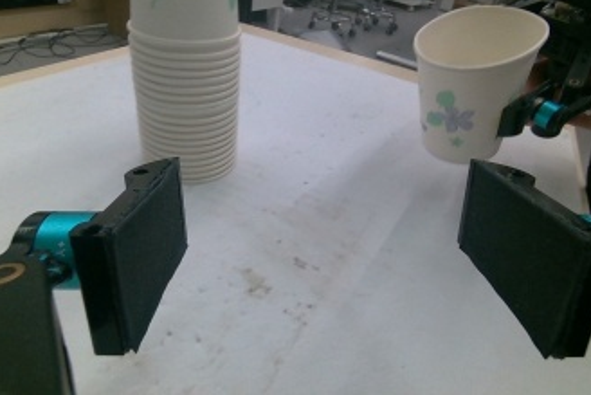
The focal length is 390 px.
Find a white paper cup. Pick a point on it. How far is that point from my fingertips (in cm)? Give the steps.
Where the fingertips would meet: pixel (321, 204), depth: about 11.4 cm
White paper cup: pixel (478, 45), depth: about 25.0 cm
Forward = object depth - fingertip depth = 25.0 - 11.4 = 13.6 cm
Right of the fingertips: about 11.3 cm
Down from the fingertips: about -9.3 cm
Straight-line distance = sqrt(forward^2 + right^2 + down^2) = sqrt(13.6^2 + 11.3^2 + (-9.3)^2) = 20.0 cm
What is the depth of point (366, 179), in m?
0.318
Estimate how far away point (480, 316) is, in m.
0.217
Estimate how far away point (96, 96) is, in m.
0.379
